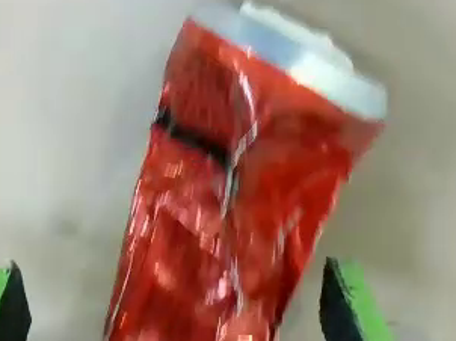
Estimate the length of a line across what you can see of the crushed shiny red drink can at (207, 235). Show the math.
Actual size: about 4.6 cm
Opposite edges: (130, 214), (307, 263)
Apparent size = sqrt((307 - 130)^2 + (263 - 214)^2) = 184 px
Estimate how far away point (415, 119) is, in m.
0.15
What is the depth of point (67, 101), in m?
0.16
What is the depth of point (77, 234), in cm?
17.1
